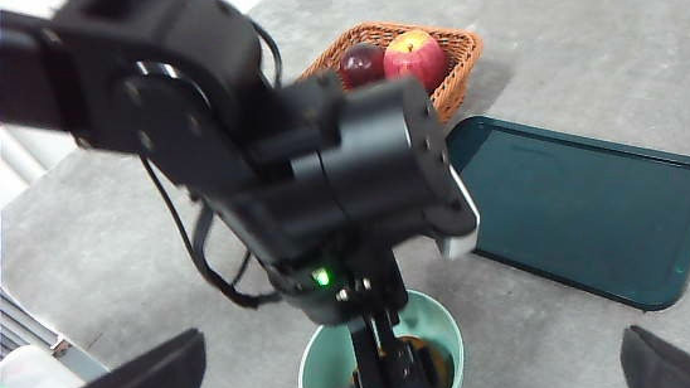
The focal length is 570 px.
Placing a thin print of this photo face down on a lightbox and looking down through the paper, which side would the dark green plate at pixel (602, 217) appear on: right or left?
left
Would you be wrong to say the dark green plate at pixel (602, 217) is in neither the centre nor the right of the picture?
yes
